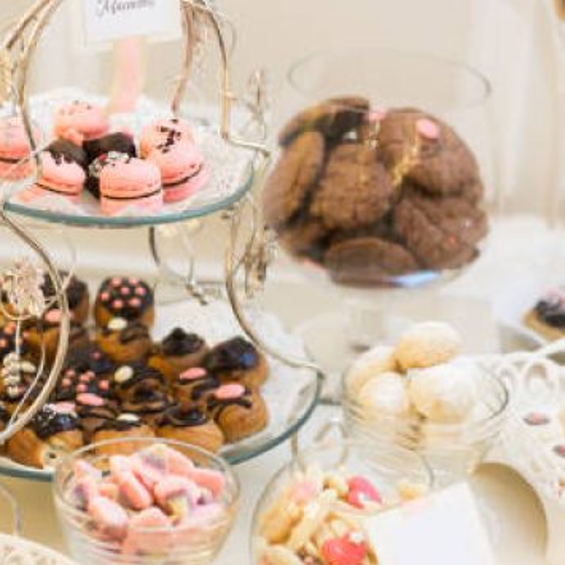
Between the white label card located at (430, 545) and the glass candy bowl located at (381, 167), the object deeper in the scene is the glass candy bowl.
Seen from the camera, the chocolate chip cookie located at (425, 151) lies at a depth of 6.0 feet.
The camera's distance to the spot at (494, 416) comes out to 5.4 feet.
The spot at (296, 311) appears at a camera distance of 7.8 feet.
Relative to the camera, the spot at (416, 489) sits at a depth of 5.1 feet.
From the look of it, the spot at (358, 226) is 6.0 feet from the camera.
